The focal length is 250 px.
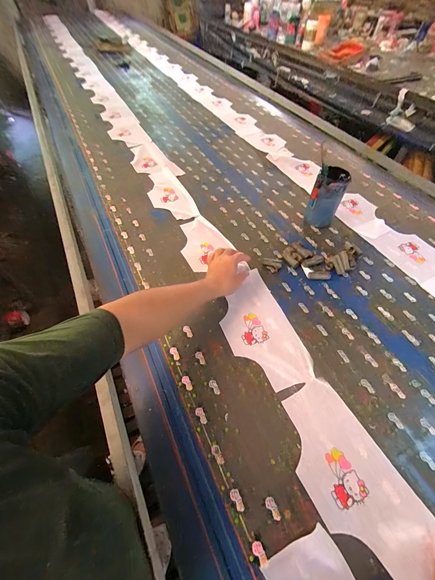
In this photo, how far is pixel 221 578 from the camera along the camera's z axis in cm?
40.0

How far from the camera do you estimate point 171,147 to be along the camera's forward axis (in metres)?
1.208

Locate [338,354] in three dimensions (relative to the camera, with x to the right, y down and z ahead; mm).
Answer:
(289, 153, 595)

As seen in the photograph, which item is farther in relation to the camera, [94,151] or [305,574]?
[94,151]

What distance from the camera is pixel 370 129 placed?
197.8cm

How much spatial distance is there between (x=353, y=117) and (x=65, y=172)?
2.108 meters

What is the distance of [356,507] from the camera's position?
0.437 meters

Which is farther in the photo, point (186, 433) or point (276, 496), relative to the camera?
point (186, 433)

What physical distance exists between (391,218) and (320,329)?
1.880 feet

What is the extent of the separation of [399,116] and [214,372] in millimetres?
2197

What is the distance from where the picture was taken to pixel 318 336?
0.624 m

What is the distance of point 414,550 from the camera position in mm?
401

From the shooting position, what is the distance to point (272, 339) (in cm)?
61.6

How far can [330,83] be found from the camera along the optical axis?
2133mm

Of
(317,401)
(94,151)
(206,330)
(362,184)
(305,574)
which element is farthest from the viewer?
(94,151)

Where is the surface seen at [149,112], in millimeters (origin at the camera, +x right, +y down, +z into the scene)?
(-410, -1076, 1507)

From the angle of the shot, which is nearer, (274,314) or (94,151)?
(274,314)

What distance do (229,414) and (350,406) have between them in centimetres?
26.0

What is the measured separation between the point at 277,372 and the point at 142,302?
0.342 m

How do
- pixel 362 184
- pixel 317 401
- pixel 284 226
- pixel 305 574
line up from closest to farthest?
pixel 305 574
pixel 317 401
pixel 284 226
pixel 362 184

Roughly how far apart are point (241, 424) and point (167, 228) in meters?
0.636

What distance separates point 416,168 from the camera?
171.1 centimetres

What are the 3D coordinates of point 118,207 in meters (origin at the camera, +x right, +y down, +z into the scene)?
(-0.372, -0.308, 0.932)
